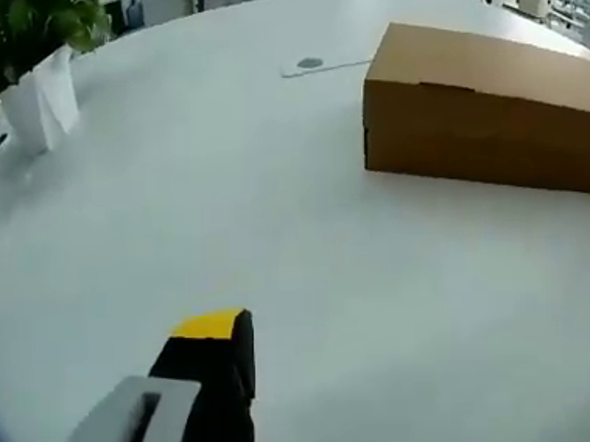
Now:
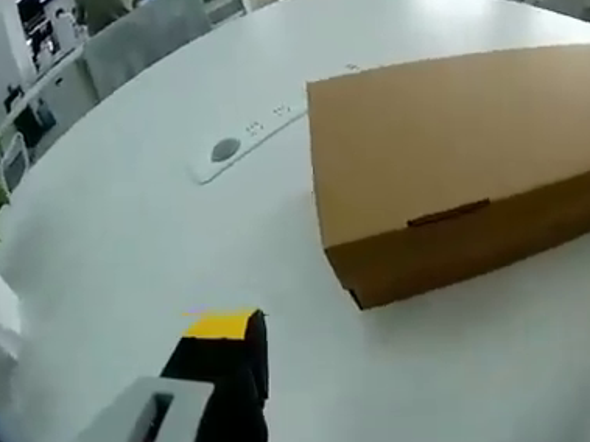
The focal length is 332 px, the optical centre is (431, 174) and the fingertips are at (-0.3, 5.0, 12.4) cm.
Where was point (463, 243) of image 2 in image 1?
[453, 123]
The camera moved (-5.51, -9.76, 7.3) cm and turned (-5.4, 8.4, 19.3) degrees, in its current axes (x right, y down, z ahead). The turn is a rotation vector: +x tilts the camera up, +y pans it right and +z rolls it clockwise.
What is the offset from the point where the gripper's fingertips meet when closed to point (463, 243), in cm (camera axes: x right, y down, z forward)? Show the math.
Match in image 1: (453, 123)
Lens distortion: small
With the camera's turn undone = (453, 123) rotated by (5.4, -8.4, -19.3) degrees = (381, 94)
Shift in y = 94 - 243 = -149 px
Pixels from centre = 94 - 174 = -80 px
Depth = (focal length * move down - pixels from centre * move ahead) / shift = (332 * (-9.76) - (-80) * 7.3) / (-149) = (-3240.32 - (-584)) / (-149) = -2656.32 / (-149) = 17.8 cm
Right of the camera = (x - centre x) * depth / focal length = (463 - 431) * 17.8 / 332 = 1.7 cm
Down from the camera = (y - centre y) * depth / focal length = (243 - 174) * 17.8 / 332 = 3.7 cm
Offset = (right, down, depth) - fingertips = (1.7, 3.7, 17.8) - (-0.3, 5.0, 12.4) = (2.0, -1.3, 5.4) cm
Would closing now pinch that exact spot? no
